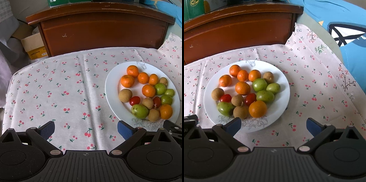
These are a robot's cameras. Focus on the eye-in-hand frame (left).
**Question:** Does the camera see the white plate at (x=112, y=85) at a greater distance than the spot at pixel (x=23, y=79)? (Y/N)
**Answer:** N

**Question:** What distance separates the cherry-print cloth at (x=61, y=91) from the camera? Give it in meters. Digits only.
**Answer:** 0.25

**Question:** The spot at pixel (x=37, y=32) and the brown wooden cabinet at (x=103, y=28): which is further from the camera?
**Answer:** spot at pixel (x=37, y=32)

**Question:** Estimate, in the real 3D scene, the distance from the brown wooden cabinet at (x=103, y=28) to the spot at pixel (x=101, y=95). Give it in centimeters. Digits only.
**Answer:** 20

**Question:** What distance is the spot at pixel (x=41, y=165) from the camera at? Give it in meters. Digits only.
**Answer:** 0.04

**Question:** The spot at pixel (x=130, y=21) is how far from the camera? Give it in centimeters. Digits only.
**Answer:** 26

